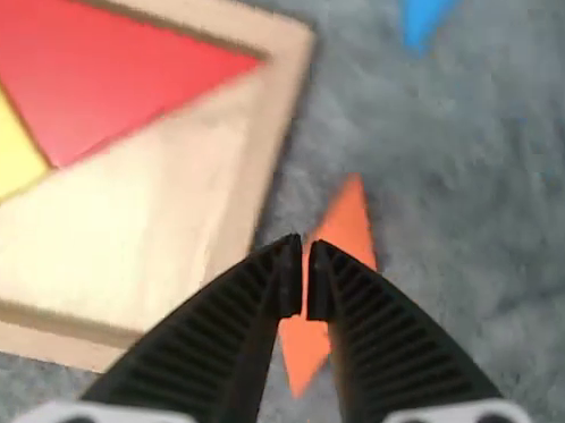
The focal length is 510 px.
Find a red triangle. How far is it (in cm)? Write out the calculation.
Position in the image: (86, 73)
Endpoints: (63, 164), (112, 12)
Size in the image = sqrt((112 - 63)^2 + (164 - 12)^2) = 160 px
Physical size: about 4.9 cm
Distance from the camera = focal length * physical size / size in the image = 510 * 4.9 / 160 = 15.6 cm
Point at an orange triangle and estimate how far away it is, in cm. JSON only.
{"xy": [344, 228], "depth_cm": 16.8}
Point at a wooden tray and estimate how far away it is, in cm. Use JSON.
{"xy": [86, 256], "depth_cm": 16.8}
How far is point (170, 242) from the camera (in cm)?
16.9
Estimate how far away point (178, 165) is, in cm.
16.6
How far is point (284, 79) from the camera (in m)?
0.159
